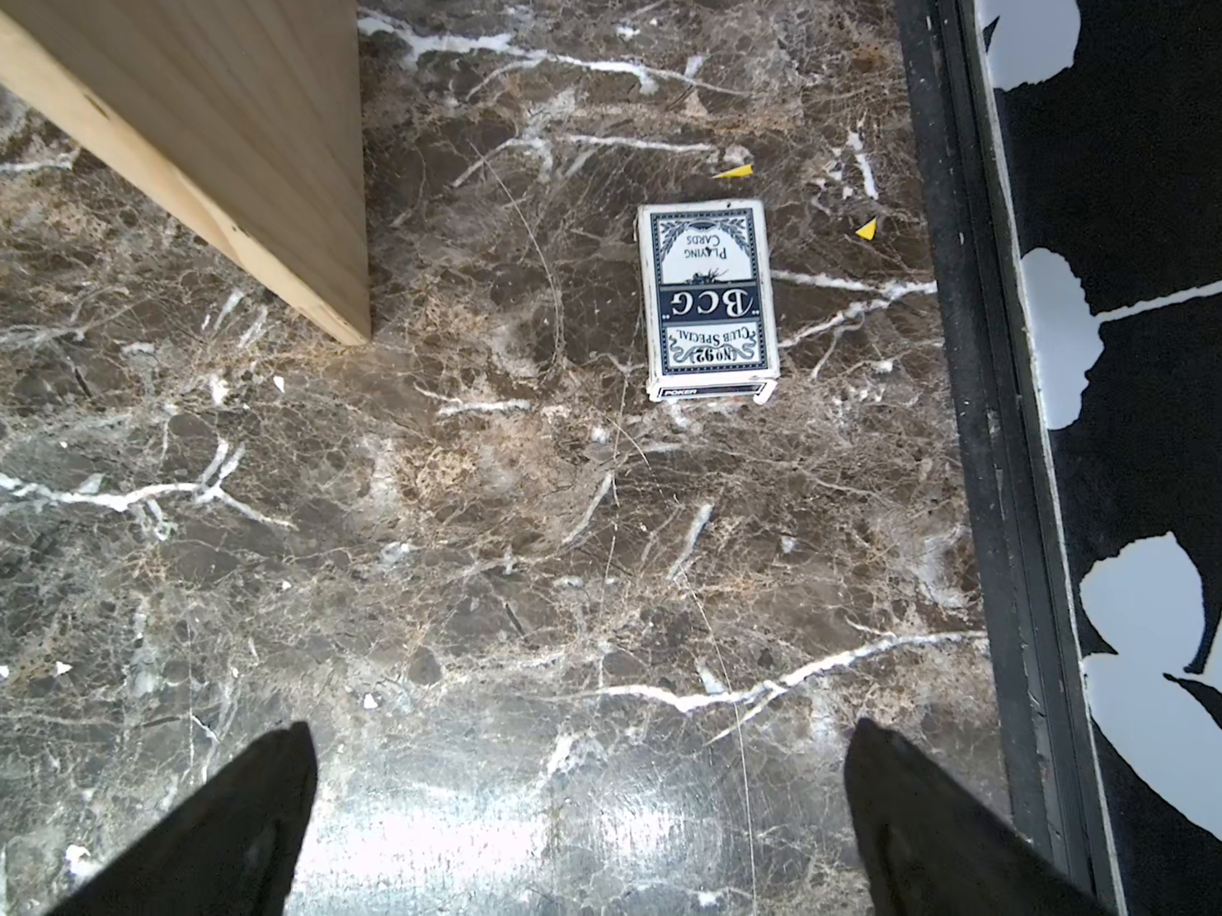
Edge to edge, the small card box spans 2.6 in.
The overall length of the small card box works out to 3.7 in.
From the viewpoint of this photo, the small card box is 11.3 in away.
